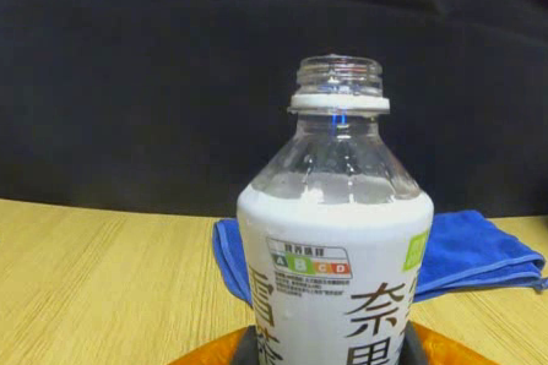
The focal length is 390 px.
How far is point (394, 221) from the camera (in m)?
0.10
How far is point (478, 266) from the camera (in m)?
0.39
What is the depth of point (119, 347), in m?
0.24
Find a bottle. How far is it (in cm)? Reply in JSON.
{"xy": [335, 207], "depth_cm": 9.6}
